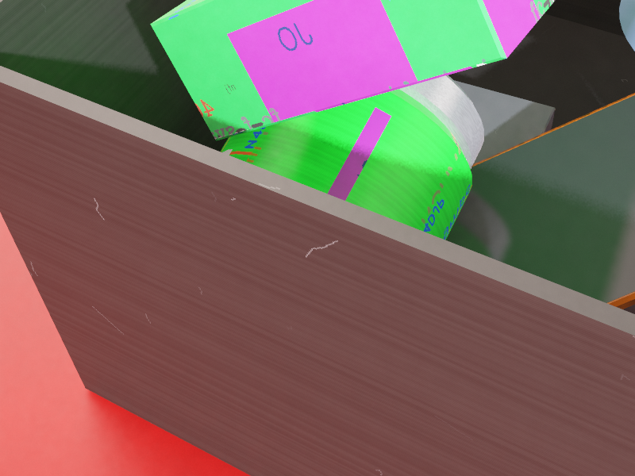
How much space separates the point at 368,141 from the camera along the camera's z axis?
0.29m

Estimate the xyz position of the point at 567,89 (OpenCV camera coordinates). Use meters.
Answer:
(0.123, -0.073, 0.458)

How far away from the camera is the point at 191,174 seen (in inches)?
8.36

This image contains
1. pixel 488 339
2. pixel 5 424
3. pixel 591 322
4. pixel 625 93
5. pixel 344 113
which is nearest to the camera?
pixel 591 322

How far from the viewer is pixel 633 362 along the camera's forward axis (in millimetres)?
179

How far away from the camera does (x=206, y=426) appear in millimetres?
328

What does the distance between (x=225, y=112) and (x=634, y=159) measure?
172 millimetres

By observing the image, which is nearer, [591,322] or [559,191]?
[591,322]

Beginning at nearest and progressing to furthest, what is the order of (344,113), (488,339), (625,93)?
(488,339)
(344,113)
(625,93)

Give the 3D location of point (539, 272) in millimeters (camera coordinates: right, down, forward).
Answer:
(81, 13, 339)

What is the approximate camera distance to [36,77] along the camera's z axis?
27.0 cm

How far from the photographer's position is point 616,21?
0.48 metres

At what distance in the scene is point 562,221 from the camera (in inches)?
13.60

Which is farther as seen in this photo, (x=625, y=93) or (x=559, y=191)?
(x=625, y=93)

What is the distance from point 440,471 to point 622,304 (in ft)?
0.36

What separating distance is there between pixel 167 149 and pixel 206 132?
0.16m

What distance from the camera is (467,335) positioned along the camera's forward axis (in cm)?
20.2

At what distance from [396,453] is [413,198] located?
0.08 metres

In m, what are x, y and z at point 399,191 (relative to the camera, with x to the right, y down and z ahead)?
(0.026, -0.015, 0.292)

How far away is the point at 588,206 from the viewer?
1.133 ft

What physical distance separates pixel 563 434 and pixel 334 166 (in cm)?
11.3

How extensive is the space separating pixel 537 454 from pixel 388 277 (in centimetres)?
6.1
